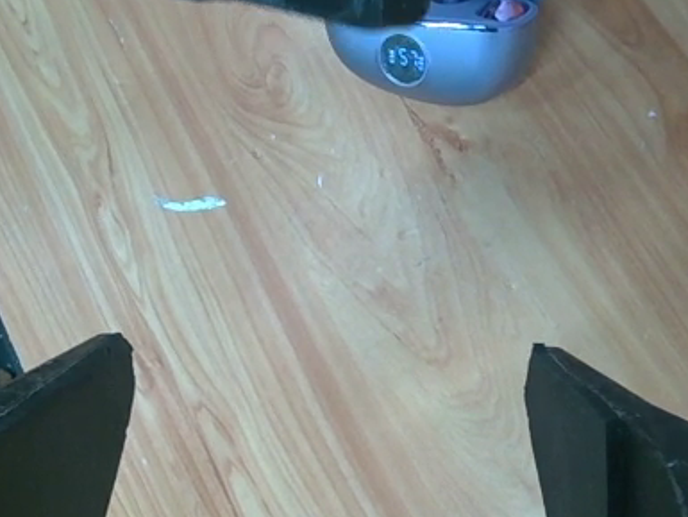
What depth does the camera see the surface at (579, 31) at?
~22.2 centimetres
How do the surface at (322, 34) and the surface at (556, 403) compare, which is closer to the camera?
The surface at (556, 403)
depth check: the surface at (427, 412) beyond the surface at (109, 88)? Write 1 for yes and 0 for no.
0
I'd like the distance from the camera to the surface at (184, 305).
~28.7 centimetres
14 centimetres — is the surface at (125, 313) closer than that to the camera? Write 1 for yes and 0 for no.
0
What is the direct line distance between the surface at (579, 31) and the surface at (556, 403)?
~13.7 centimetres
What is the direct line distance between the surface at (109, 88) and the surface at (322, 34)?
~9.6 centimetres
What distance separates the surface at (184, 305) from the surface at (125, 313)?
~2.9 centimetres
